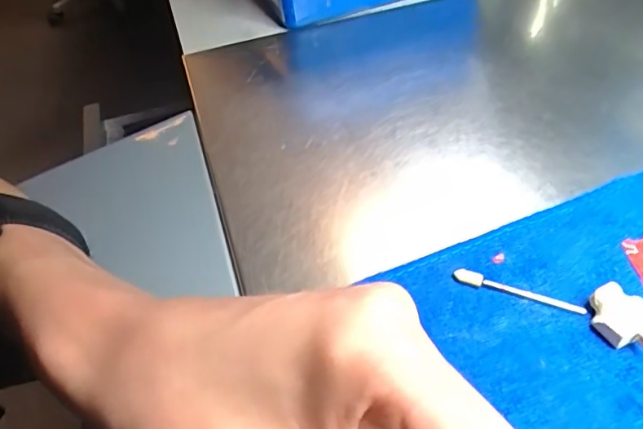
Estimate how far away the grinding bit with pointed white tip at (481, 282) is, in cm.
20.7
